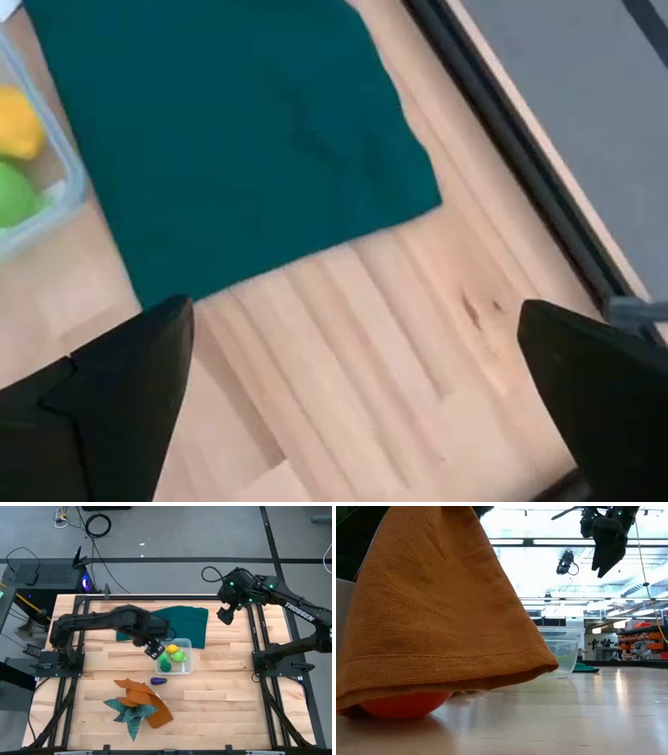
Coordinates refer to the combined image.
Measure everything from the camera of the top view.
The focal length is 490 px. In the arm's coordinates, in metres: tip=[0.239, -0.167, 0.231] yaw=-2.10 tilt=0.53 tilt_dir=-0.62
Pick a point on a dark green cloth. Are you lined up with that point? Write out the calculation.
Dark green cloth: pixel (220, 128)
Where the gripper would land: (303, 320)
Gap right in the image ≈ -0.061 m
Gap up in the image ≈ 0.136 m
Image right, in the arm's axes = (cos(yaw), sin(yaw)) = (cos(-2.10), sin(-2.10)) = (-0.505, -0.863)
Image up, in the arm's axes = (-sin(yaw), cos(yaw)) = (0.863, -0.505)
Move = gap right · image right + gap up · image up = -0.061 · (-0.505, -0.863) + 0.136 · (0.863, -0.505) = (0.148, -0.016) m
New position = tip + move = (0.239, -0.167) + (0.148, -0.016) = (0.387, -0.183) m
Distance to move = √(0.148² + (-0.016)²) = 0.149 m
Lined up (within 0.02 m)? 0.149 ≥ 0.02, so no
